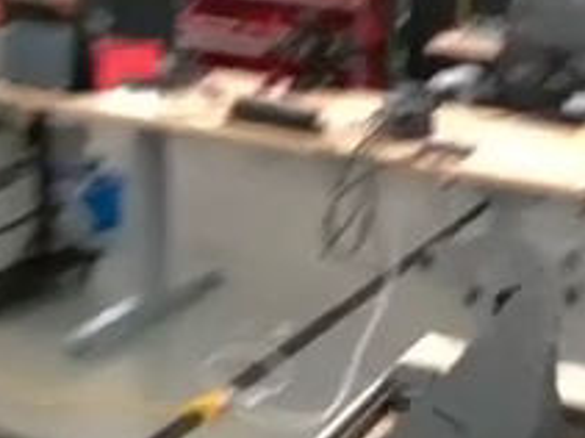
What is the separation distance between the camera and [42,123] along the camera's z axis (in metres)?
3.39

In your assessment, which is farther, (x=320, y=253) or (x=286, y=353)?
(x=320, y=253)

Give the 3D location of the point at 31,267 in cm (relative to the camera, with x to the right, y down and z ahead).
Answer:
(-89.2, 16.7, 350.7)

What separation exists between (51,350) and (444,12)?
278.9cm

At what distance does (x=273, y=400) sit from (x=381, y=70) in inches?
99.71

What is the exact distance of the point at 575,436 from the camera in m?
0.86

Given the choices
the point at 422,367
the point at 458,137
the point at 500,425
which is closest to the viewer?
the point at 500,425

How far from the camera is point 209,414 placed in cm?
266.5

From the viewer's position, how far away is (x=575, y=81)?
10.254ft

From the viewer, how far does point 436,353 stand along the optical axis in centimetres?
103.9

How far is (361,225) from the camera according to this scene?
159.07 inches

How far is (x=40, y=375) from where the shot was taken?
290.2 cm

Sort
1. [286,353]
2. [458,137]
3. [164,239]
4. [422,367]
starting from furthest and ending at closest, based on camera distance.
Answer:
[164,239] → [286,353] → [458,137] → [422,367]

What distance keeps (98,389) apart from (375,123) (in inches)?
44.74

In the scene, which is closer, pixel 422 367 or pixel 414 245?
pixel 422 367

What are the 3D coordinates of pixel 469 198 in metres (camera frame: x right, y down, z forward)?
(0.907, -0.105, 4.526)

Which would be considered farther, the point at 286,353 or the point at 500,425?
the point at 286,353

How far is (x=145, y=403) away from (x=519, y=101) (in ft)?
4.99

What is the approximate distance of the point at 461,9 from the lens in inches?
187.45

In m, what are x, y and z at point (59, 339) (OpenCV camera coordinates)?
(-0.718, 0.384, 3.156)

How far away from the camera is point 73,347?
10.133 feet

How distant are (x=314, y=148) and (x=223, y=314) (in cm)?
106.4

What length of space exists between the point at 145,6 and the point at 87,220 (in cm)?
192.3
